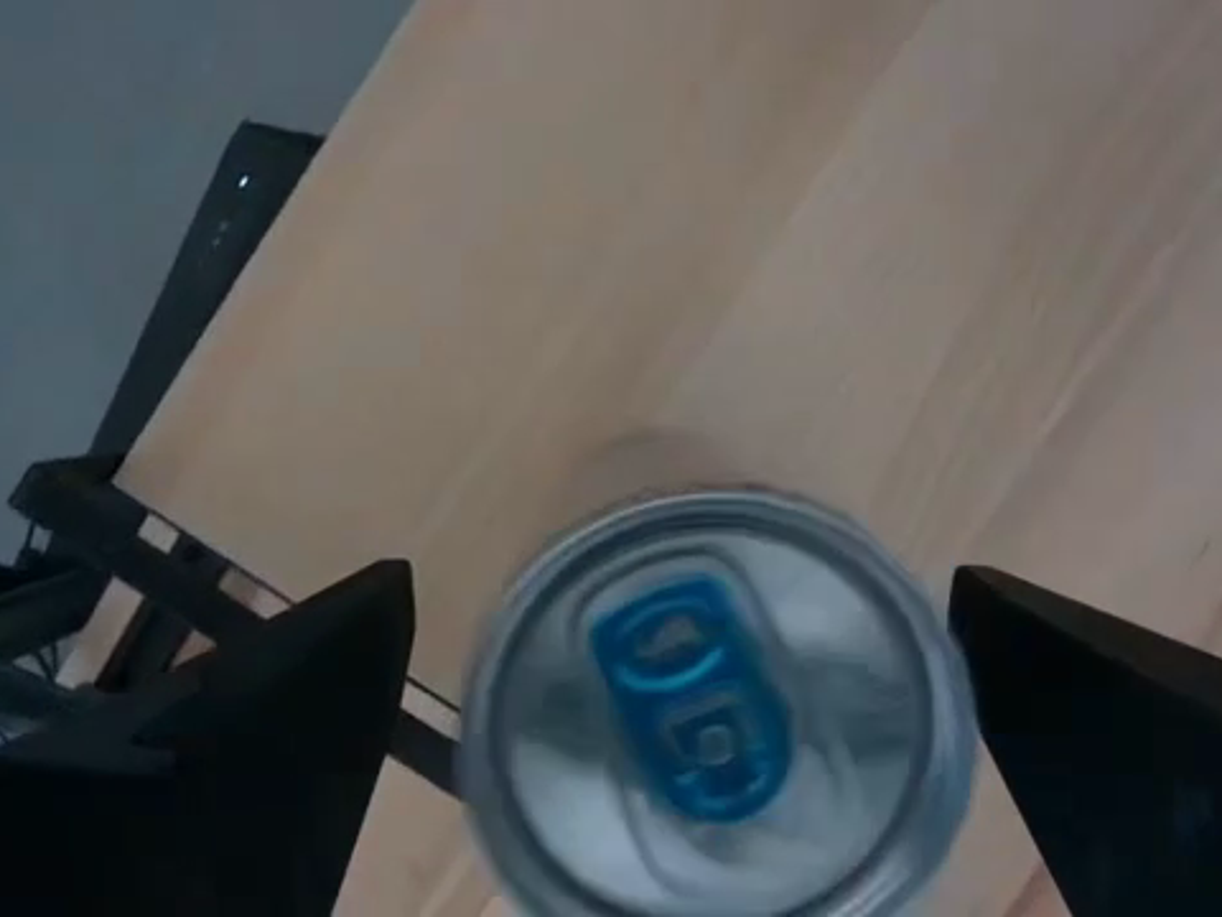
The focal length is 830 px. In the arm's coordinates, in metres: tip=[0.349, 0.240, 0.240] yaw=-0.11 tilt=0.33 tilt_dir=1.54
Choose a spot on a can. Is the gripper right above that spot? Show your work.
Can: at (716, 724)
Where the gripper would land: (705, 611)
Error right in the image ≈ 0.000 m
Error up in the image ≈ -0.006 m
Image right, in the arm's axes = (cos(yaw), sin(yaw)) = (cos(-0.11), sin(-0.11)) = (0.994, -0.110)
Image up, in the arm's axes = (-sin(yaw), cos(yaw)) = (0.110, 0.994)
Move = error right × image right + error up × image up = 0.000 × (0.994, -0.110) + (-0.006) × (0.110, 0.994) = (-0.001, -0.006) m
New position = tip + move = (0.349, 0.240) + (-0.001, -0.006) = (0.348, 0.234) m
Distance to move = √((-0.001)² + (-0.006)²) = 0.006 m
Lined up (within 0.02 m)? 0.006 < 0.02, so yes
